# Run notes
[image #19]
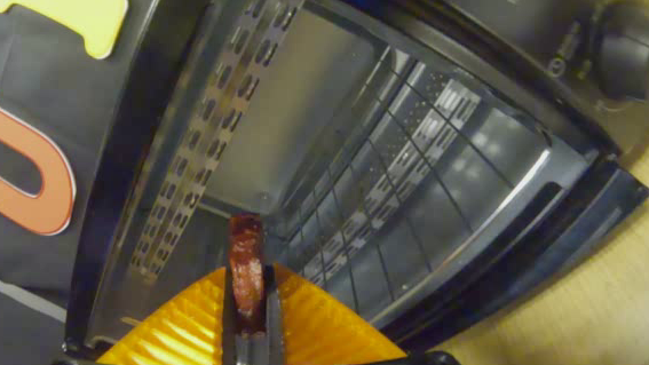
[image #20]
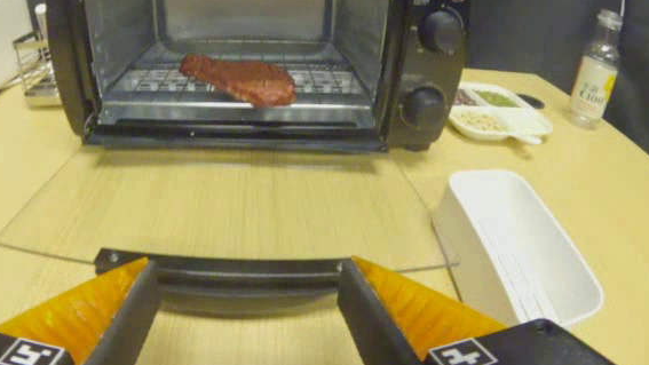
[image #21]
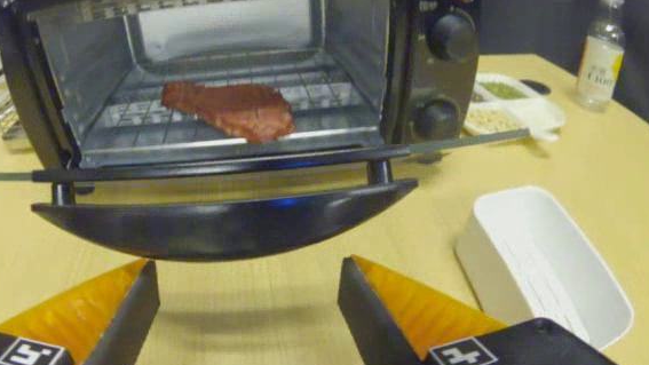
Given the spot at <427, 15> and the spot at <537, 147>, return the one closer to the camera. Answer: The spot at <427, 15>.
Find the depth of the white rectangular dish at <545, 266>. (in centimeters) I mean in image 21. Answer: Approx. 22.1 cm.
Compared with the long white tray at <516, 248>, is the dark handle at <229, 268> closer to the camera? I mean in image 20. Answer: Yes.
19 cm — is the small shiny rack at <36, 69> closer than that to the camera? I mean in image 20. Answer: No.
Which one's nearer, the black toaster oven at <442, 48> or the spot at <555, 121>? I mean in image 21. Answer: The black toaster oven at <442, 48>.
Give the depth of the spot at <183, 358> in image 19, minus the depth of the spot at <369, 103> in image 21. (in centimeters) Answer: -22.1 cm.
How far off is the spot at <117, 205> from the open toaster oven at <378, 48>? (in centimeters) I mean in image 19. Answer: Approx. 26.3 cm.
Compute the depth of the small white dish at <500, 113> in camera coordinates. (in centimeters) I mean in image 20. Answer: Approx. 42.0 cm.
